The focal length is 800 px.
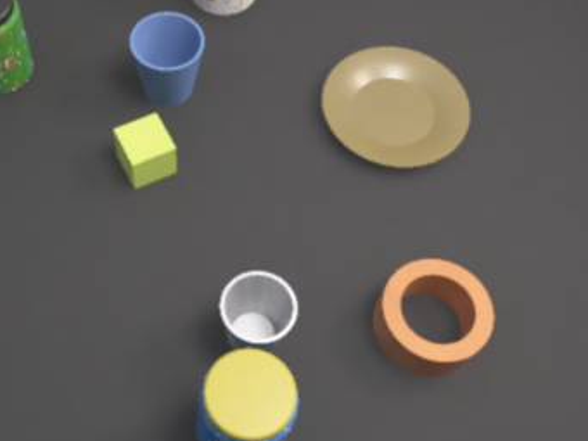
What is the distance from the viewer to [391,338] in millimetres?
818

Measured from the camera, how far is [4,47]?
0.878 meters

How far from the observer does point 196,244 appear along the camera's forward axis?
0.882 metres

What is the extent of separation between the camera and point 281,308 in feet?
2.663

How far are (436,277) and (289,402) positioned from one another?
0.253 metres

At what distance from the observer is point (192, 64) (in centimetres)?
90.1

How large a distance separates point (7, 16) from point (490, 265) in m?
0.597

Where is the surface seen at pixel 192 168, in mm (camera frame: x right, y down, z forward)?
(-119, -60, 928)

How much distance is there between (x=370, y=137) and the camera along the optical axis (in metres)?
0.973

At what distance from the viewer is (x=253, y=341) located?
754 millimetres

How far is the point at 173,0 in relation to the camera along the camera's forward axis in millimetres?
1045

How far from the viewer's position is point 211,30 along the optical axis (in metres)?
1.028

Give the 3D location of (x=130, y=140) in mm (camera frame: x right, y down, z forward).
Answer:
(-181, -88, 874)

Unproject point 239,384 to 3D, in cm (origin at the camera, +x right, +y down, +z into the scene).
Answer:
(-4.7, 13.9, 67.3)
